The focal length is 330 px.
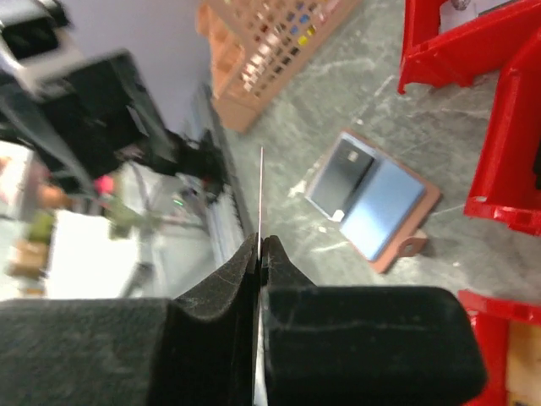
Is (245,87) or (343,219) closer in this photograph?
(343,219)

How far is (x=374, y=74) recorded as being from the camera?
1.323ft

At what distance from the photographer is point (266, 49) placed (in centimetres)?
50.0

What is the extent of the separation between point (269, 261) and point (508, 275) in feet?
0.782

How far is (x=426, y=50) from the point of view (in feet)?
0.850

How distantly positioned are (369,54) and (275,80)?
181 millimetres

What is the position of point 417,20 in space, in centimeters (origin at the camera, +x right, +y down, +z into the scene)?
(13.6, -17.4, 31.8)

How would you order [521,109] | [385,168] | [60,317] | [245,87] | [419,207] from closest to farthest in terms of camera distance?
[60,317] < [521,109] < [419,207] < [385,168] < [245,87]

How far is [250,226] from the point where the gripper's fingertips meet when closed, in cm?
42.6

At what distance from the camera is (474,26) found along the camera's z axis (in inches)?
9.10

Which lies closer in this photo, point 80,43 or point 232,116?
point 232,116

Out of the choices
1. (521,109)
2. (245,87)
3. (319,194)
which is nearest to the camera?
(521,109)

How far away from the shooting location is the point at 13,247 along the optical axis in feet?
9.088

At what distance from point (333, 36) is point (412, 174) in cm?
26.4

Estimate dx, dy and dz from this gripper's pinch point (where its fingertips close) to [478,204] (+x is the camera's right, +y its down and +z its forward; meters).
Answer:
(0.146, -0.014, 0.084)

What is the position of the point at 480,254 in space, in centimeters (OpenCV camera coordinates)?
(17.0, 4.5, 27.4)

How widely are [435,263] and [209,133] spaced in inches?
23.59

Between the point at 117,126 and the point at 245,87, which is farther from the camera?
the point at 245,87

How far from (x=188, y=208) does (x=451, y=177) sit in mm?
650

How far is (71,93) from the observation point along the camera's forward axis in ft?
0.990

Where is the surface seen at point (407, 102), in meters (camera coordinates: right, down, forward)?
(0.141, -0.106, 0.359)

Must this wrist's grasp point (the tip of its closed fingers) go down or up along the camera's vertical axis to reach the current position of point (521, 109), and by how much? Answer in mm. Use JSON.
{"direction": "up", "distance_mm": 82}

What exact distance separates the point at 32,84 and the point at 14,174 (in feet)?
3.141

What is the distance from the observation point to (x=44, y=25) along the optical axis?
0.279 metres

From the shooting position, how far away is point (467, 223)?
11.29 inches

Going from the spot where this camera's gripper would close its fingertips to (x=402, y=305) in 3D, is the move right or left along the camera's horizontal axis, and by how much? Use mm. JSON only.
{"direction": "right", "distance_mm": 16}

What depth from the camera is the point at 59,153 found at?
269 millimetres
